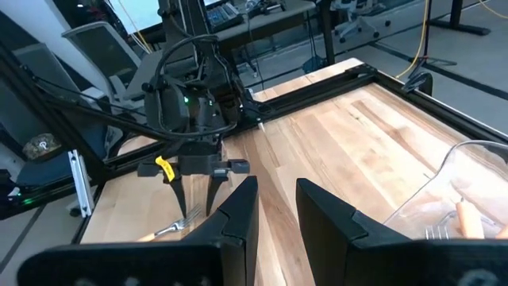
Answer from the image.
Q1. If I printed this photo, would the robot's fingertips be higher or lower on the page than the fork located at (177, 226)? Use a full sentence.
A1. The robot's fingertips are higher in the photo.

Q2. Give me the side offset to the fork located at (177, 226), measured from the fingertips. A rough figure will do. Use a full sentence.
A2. Lining my fingers up with the fork located at (177, 226) takes a sideways move of 16cm left.

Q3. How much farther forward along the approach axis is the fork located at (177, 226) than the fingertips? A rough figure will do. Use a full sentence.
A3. Along the tool axis, the fork located at (177, 226) sits beyond the tool tip by 28cm.

